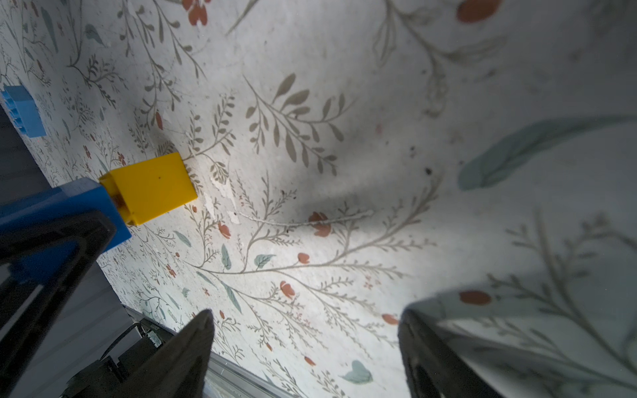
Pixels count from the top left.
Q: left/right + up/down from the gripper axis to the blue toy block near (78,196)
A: Go 11.4 centimetres to the left and 3.8 centimetres up.
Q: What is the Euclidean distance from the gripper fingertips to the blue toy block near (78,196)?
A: 12.5 centimetres away.
